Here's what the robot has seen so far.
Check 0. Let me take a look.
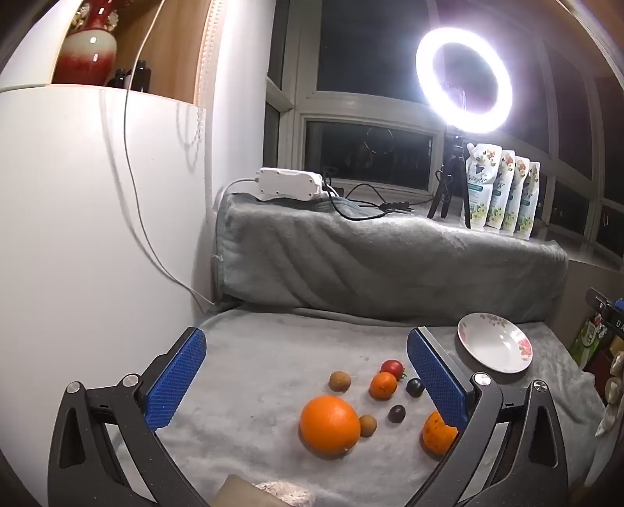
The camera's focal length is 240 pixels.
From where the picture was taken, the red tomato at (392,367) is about 31 centimeters away.
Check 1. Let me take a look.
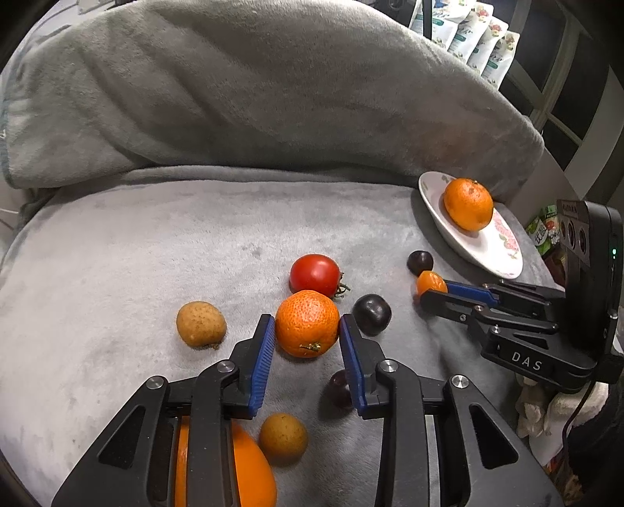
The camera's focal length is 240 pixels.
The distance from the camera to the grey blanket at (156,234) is 17 centimeters.
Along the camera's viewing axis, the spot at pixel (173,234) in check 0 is 33 centimeters out.
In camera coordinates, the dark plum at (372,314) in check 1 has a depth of 15 centimeters.
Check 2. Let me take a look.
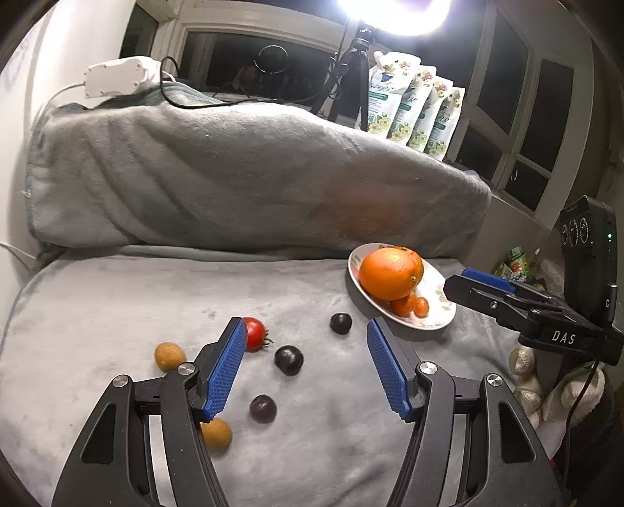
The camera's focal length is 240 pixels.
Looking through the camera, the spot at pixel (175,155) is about 21 centimeters away.
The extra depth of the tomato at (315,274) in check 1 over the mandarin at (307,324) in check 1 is 3 centimeters.
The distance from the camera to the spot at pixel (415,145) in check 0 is 100 centimeters.
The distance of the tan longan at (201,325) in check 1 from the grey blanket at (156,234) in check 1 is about 10 centimeters.
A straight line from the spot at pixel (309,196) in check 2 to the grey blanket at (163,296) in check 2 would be 21 centimeters long.
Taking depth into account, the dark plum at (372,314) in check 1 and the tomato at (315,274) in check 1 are 5 centimeters apart.
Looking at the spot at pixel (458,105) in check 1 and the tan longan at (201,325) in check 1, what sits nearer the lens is the tan longan at (201,325) in check 1.
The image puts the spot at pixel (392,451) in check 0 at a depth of 20 centimeters.
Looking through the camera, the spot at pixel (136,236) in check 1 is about 16 centimeters away.
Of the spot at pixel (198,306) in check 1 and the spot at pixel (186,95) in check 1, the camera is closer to the spot at pixel (198,306) in check 1.
